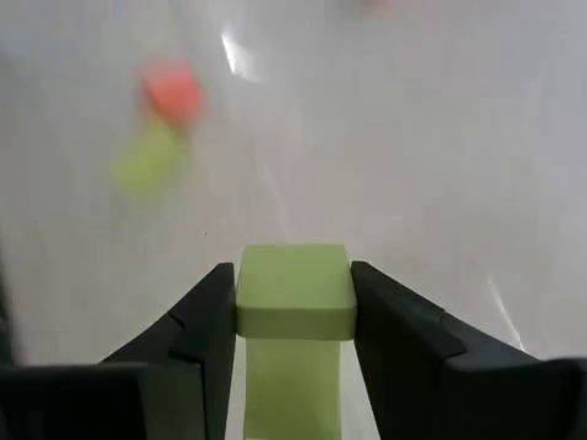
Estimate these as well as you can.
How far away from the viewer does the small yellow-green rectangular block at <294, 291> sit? 10.0 centimetres
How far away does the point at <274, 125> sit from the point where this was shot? 31.8 centimetres
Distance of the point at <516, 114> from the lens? 27.8 centimetres
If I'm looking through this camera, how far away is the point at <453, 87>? 29.0 centimetres
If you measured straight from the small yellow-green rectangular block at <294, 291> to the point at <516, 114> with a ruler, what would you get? 24.9 centimetres
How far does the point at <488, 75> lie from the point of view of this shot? 28.5 centimetres
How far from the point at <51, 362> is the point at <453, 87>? 39.8 centimetres
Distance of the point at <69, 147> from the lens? 36.5 centimetres
